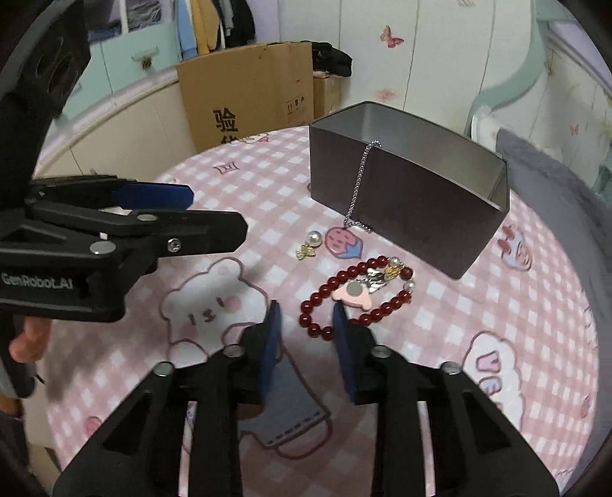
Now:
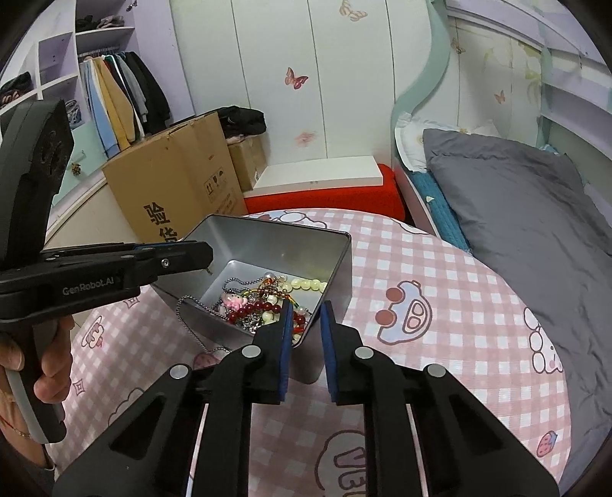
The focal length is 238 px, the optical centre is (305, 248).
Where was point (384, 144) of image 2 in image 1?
[459, 125]
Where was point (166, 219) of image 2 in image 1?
[234, 127]
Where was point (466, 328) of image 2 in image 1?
[551, 280]
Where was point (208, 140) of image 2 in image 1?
[298, 64]
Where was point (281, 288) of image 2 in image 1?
hidden
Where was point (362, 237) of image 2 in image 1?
hidden
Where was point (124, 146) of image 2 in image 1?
[203, 52]
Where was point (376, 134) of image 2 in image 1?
[453, 115]
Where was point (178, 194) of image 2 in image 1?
[256, 105]
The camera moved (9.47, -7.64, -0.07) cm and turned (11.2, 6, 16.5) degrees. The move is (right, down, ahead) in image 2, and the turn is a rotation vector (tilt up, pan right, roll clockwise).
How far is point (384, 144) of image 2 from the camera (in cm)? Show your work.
Match in image 1: (459, 125)
Lens distortion: too large to triangulate
Estimated depth ≈ 119.3 cm
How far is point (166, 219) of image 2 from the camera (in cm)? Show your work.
Match in image 1: (234, 127)
Lens distortion: too large to triangulate
Estimated depth ≈ 78.8 cm
